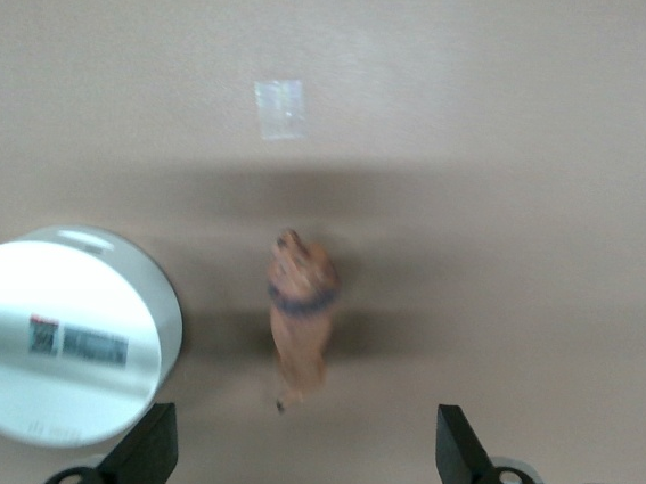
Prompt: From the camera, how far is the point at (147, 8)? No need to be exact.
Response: 23 cm.

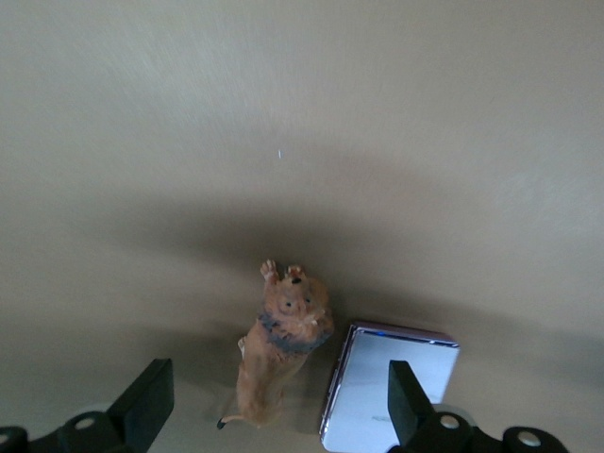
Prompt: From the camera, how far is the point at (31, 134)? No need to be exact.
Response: 19 cm.

